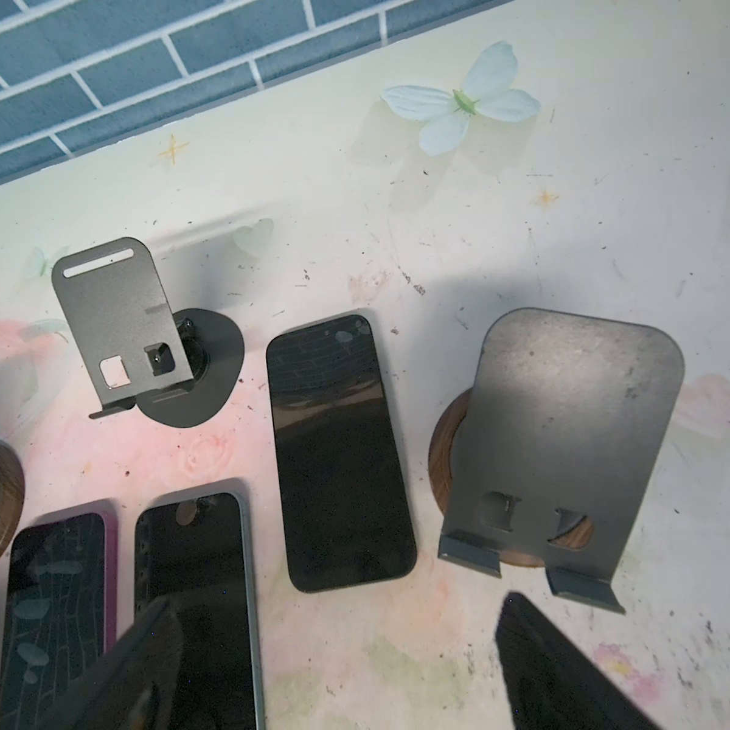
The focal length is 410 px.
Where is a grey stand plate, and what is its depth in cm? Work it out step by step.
Position in the image: (579, 381)
Edges: (531, 555), (591, 318)
Span in pixels = √((591 − 531)² + (555 − 318)²) = 244 px
Actual span ≈ 9.3 cm
Depth = focal length × actual span / span in pixels = 410 × 9.3 / 244 = 15.6 cm
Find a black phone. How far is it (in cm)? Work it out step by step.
Position in the image: (340, 472)
Edges: (277, 462), (394, 442)
Span in pixels = √((394 − 277)² + (462 − 442)²) = 119 px
Actual span ≈ 7.2 cm
Depth = focal length × actual span / span in pixels = 410 × 7.2 / 119 = 24.8 cm
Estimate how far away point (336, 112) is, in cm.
34.9
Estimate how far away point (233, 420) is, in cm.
27.4
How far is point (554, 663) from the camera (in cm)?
7.1
